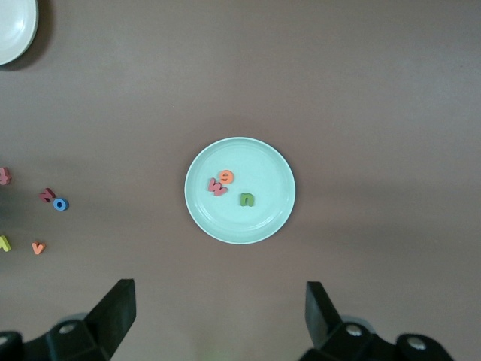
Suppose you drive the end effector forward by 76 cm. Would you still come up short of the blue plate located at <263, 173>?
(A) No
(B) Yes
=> A
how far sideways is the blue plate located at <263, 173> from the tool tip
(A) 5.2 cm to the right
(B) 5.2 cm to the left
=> A
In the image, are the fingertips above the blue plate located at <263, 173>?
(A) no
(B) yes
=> A
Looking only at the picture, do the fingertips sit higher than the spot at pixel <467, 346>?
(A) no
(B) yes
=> B
